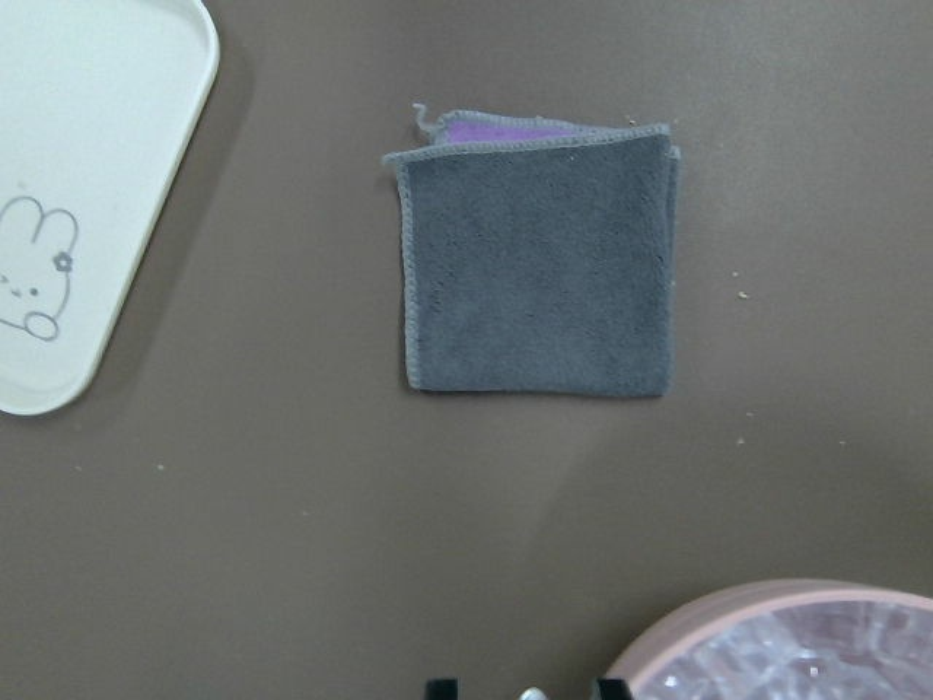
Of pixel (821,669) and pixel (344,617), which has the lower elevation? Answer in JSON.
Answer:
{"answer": "pixel (344,617)"}
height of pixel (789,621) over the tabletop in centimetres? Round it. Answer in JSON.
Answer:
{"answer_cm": 7}
